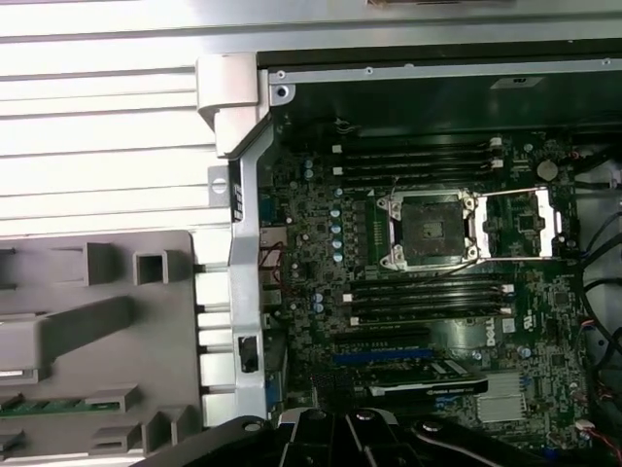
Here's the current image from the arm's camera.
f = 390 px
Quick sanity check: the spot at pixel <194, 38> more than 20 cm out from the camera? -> Yes.
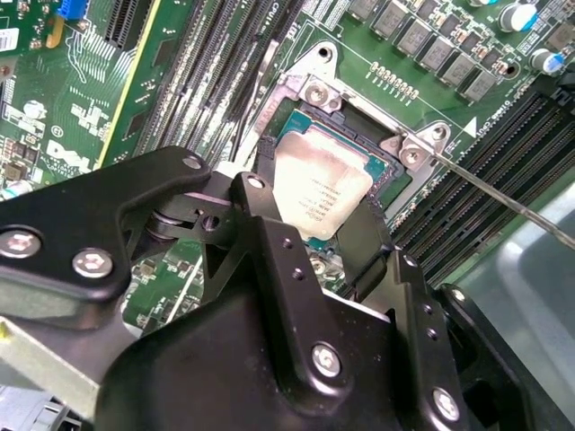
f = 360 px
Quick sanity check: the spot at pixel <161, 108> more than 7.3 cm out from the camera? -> Yes.
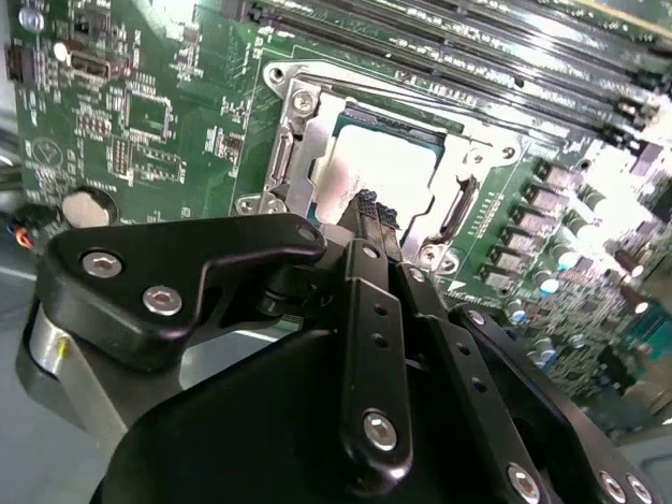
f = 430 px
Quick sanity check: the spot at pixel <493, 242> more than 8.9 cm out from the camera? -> Yes.
